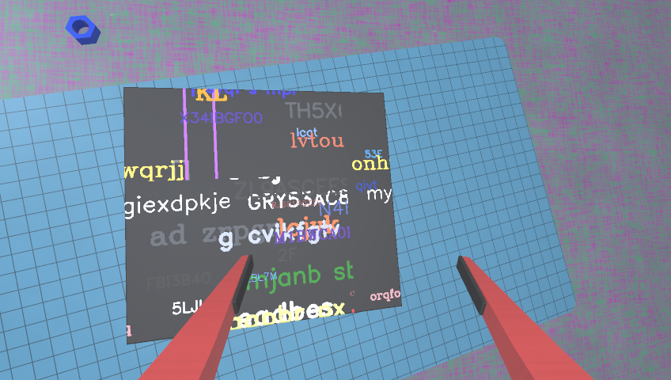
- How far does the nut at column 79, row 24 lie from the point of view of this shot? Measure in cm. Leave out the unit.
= 28
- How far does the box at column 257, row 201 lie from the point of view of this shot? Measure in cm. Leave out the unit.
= 21
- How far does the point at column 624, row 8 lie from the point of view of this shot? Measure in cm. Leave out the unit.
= 43
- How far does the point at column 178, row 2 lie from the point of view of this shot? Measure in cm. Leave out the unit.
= 30
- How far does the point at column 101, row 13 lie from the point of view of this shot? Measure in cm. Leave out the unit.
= 29
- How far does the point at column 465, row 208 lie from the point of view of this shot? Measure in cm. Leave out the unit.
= 35
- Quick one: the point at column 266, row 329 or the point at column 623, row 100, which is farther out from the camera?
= point at column 623, row 100
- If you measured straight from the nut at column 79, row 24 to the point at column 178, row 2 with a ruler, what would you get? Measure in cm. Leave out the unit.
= 8
